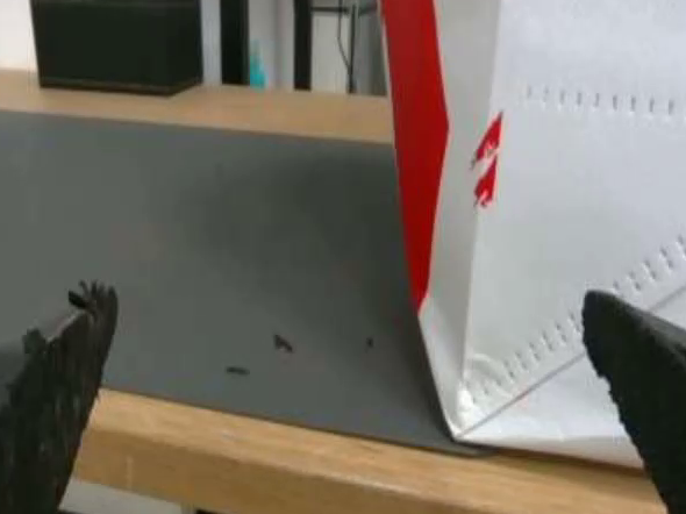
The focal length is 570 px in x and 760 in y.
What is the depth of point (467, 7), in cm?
19.3
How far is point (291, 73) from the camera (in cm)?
158.1
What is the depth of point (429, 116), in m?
0.217
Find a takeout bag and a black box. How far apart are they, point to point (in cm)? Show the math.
Takeout bag: pixel (626, 72), depth ≈ 17.7 cm
Black box: pixel (98, 41), depth ≈ 75.4 cm
Offset across the image ≈ 43.8 cm
Depth offset = 75.4 - 17.7 = 57.7 cm
Distance = √(offset across the image² + depth offset²) = √(43.8² + 57.7²) = 72.4 cm
